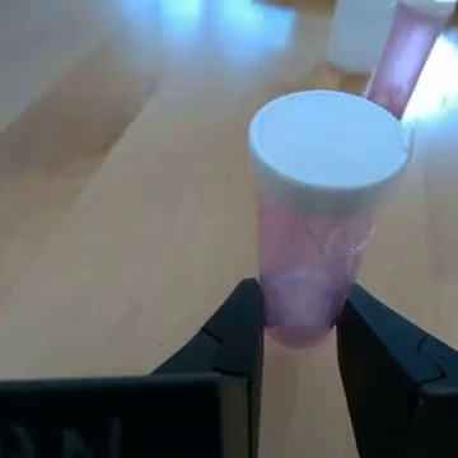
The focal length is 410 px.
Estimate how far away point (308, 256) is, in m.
0.08
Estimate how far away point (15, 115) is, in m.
0.18
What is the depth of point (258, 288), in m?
0.10
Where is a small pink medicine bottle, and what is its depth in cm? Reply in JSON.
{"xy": [328, 144], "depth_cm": 6.8}
